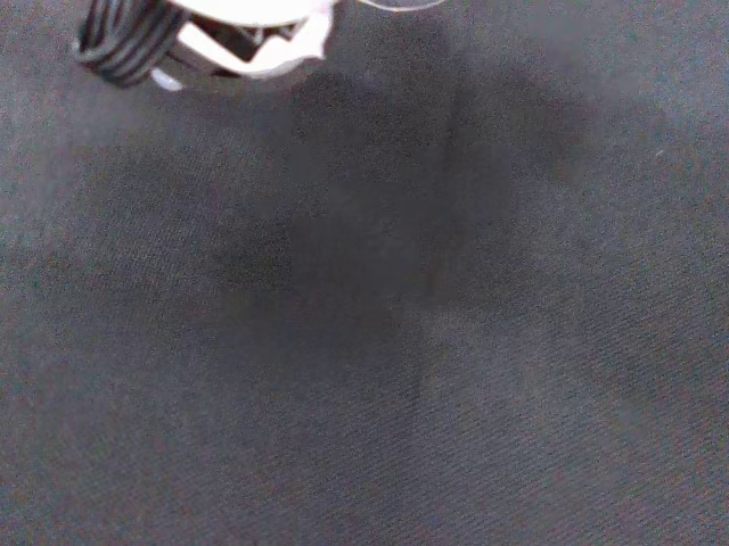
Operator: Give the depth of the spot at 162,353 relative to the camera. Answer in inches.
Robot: It's about 5.5 in away.
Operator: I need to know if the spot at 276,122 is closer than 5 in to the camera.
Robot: No.
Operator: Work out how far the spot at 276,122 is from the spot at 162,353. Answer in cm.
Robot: Roughly 6.4 cm.
